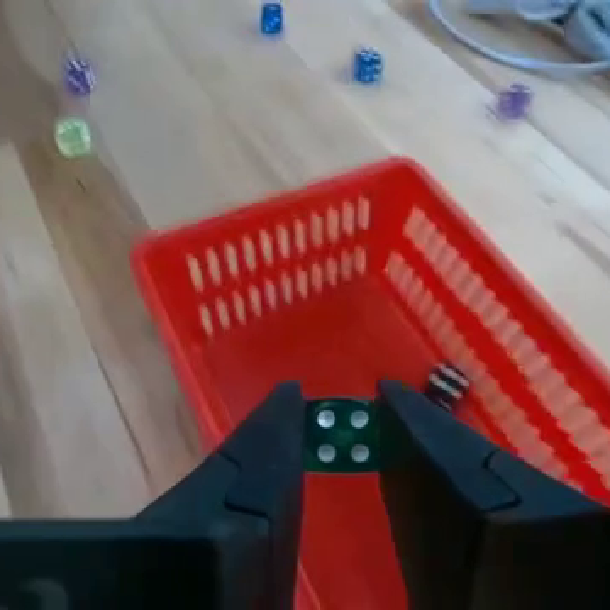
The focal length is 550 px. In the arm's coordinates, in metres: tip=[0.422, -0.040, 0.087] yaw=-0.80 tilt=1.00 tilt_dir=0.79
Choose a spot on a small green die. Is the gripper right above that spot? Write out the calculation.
Small green die: at (341, 431)
Going straight down, the gripper lands at: (325, 526)
Offset right in the image ≈ -0.001 m
Offset up in the image ≈ -0.011 m (as if seen from straight overhead; perspective puts the point's pixel above the landing spot)
Image right, in the arm's axes = (cos(yaw), sin(yaw)) = (cos(-0.80), sin(-0.80)) = (0.697, -0.717)
Image up, in the arm's axes = (-sin(yaw), cos(yaw)) = (0.717, 0.697)
Move = offset right · image right + offset up · image up = -0.001 · (0.697, -0.717) + (-0.011) · (0.717, 0.697) = (-0.009, -0.007) m
New position = tip + move = (0.422, -0.040) + (-0.009, -0.007) = (0.413, -0.047) m
Length of the move = √((-0.009)² + (-0.007)²) = 0.011 m
Lined up (within 0.02 m)? 0.011 < 0.02, so yes
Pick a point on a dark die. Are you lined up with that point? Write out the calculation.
Dark die: at (446, 385)
Going straight down, the gripper lands at: (325, 526)
Offset right in the image ≈ 0.046 m
Offset up in the image ≈ 0.047 m
Image right, in the arm's axes = (cos(yaw), sin(yaw)) = (cos(-0.80), sin(-0.80)) = (0.697, -0.717)
Image up, in the arm's axes = (-sin(yaw), cos(yaw)) = (0.717, 0.697)
Move = offset right · image right + offset up · image up = 0.046 · (0.697, -0.717) + 0.047 · (0.717, 0.697) = (0.066, 0.000) m
New position = tip + move = (0.422, -0.040) + (0.066, 0.000) = (0.488, -0.040) m
Length of the move = √(0.066² + 0.000²) = 0.066 m
Lined up (within 0.02 m)? 0.066 ≥ 0.02, so no
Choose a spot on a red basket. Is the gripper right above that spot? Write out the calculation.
Red basket: at (417, 322)
Going straight down, the gripper lands at: (325, 526)
Offset right in the image ≈ 0.041 m
Offset up in the image ≈ 0.079 m
Image right, in the arm's axes = (cos(yaw), sin(yaw)) = (cos(-0.80), sin(-0.80)) = (0.697, -0.717)
Image up, in the arm's axes = (-sin(yaw), cos(yaw)) = (0.717, 0.697)
Move = offset right · image right + offset up · image up = 0.041 · (0.697, -0.717) + 0.079 · (0.717, 0.697) = (0.085, 0.026) m
New position = tip + move = (0.422, -0.040) + (0.085, 0.026) = (0.507, -0.014) m
Length of the move = √(0.085² + 0.026²) = 0.089 m
Lined up (within 0.02 m)? 0.089 ≥ 0.02, so no
